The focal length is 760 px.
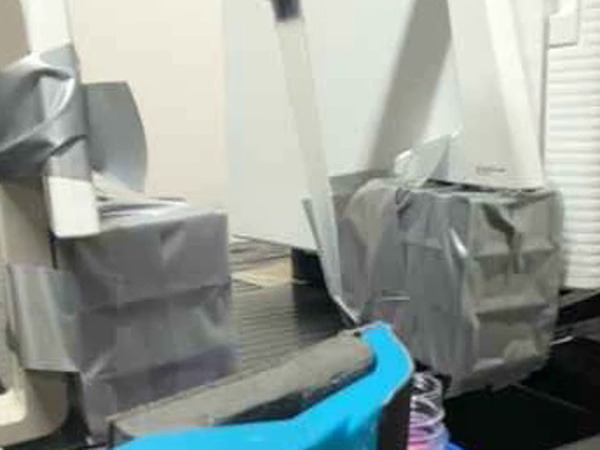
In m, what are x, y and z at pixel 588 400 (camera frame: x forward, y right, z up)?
(0.801, 0.303, -0.185)

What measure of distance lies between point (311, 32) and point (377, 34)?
0.075 meters

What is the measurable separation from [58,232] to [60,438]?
0.381ft

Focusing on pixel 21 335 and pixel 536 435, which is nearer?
pixel 21 335

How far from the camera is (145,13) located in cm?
114.2

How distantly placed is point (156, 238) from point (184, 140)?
0.812 meters

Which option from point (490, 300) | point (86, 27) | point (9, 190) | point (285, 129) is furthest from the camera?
point (86, 27)

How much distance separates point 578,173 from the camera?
507 millimetres

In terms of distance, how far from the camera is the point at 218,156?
1216mm

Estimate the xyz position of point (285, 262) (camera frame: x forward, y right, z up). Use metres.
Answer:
(0.855, -0.017, -0.042)

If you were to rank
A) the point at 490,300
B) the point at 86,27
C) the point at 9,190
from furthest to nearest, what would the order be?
the point at 86,27 → the point at 490,300 → the point at 9,190

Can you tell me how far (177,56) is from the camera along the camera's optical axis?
1170 mm

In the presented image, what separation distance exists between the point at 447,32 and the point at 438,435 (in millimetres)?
308

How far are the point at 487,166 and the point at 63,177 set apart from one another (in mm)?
267

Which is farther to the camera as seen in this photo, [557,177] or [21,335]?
[557,177]

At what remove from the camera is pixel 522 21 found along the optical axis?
0.509 meters

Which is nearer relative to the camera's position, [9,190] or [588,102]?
[9,190]

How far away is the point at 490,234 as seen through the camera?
463mm

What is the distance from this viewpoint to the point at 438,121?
0.569 metres

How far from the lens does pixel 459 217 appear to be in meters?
0.461

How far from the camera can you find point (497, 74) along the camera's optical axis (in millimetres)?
476

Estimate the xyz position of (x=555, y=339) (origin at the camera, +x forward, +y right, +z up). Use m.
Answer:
(0.578, 0.194, -0.087)

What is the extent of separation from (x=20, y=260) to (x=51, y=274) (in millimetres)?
18
